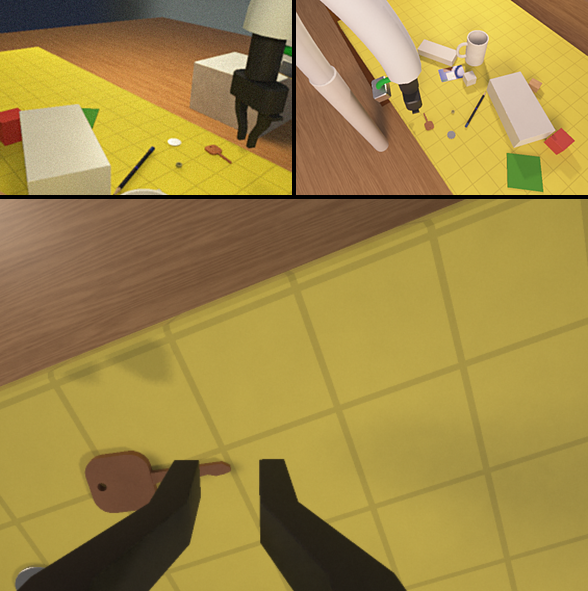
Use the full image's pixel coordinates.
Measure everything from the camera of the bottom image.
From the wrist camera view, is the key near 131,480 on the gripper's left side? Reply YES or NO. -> YES.
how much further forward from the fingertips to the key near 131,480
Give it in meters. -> 0.038 m.
